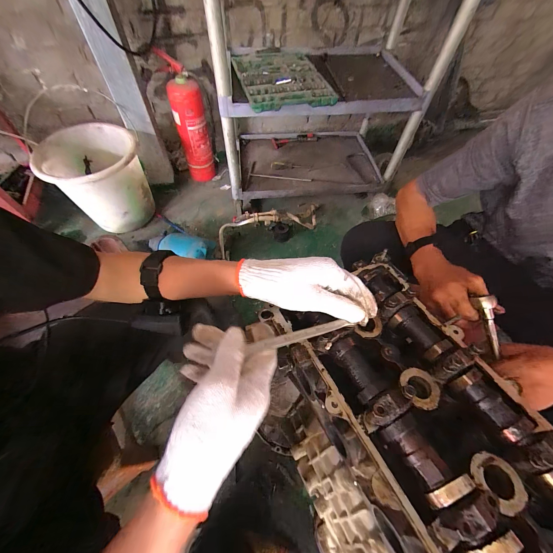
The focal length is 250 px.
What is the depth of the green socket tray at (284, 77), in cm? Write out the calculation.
Endpoints: (231, 57), (338, 100)
Real size ≈ 37.4 cm
Size in pixels = sqrt((338 - 231)^2 + (100 - 57)^2) = 115 px
Depth = focal length * real size / size in pixels = 250 * 37.4 / 115 = 81.3 cm
